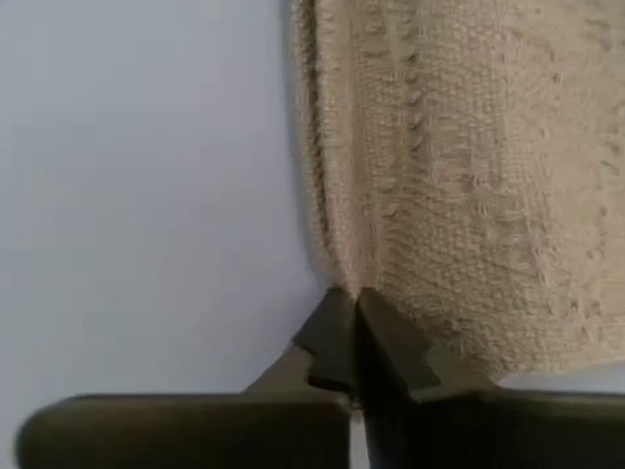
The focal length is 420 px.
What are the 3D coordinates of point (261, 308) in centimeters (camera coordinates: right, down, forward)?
(-1.2, 1.7, 9.9)

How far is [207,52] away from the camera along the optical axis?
103 millimetres

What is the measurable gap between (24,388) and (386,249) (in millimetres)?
92

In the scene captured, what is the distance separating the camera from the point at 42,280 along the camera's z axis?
0.10m

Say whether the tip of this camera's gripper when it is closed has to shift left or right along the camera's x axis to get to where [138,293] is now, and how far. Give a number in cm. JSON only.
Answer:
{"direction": "left", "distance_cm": 4.9}

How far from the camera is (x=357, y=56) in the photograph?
0.362 feet

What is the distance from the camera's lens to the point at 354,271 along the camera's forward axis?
10.6 cm

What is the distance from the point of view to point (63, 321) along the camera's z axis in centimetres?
9.6

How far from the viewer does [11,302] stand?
95 millimetres

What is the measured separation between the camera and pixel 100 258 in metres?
0.10

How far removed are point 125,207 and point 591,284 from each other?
0.393 feet

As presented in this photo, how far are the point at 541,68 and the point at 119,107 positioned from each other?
10.9cm

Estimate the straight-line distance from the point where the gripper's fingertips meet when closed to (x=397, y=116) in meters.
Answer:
0.05

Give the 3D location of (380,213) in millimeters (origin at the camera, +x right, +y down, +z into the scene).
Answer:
(18, -6, 110)

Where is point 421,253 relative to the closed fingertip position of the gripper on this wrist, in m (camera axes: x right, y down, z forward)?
(0.020, -0.014, 0.000)

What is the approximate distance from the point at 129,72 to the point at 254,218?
0.155 feet

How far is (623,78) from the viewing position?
0.382 ft

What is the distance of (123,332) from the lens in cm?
9.6

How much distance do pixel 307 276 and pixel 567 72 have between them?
3.49 inches

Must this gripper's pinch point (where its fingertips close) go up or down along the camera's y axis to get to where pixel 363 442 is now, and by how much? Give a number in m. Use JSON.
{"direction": "down", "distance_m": 0.030}

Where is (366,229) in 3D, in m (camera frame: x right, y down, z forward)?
(0.014, -0.001, 0.109)

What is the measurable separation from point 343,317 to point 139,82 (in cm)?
7.4
